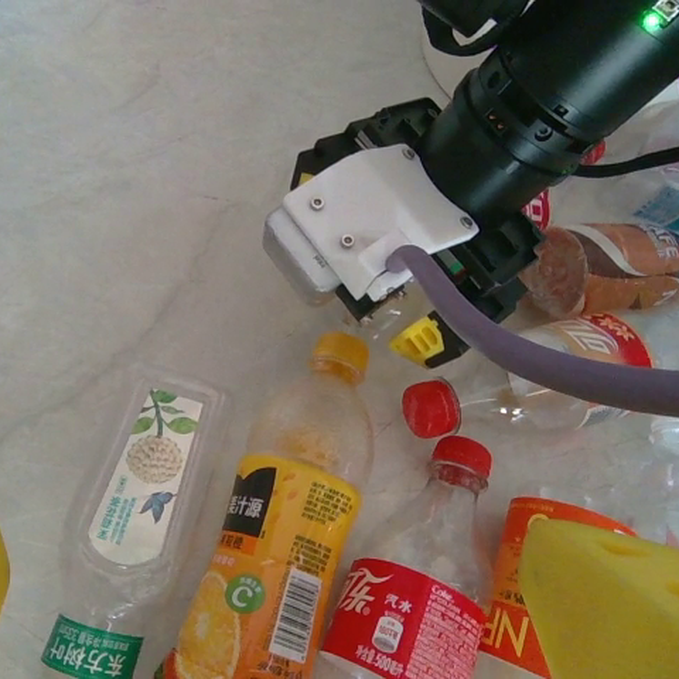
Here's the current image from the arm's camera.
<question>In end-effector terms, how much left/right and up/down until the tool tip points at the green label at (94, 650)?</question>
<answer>Jog 0.067 m left and 0.136 m down.</answer>
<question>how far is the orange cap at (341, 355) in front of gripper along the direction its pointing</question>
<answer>Close to 0.194 m.</answer>
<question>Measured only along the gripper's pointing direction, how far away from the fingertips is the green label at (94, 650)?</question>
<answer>Roughly 0.077 m.</answer>
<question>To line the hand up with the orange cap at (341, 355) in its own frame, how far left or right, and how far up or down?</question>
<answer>Move the gripper 0.043 m right and 0.064 m down.</answer>
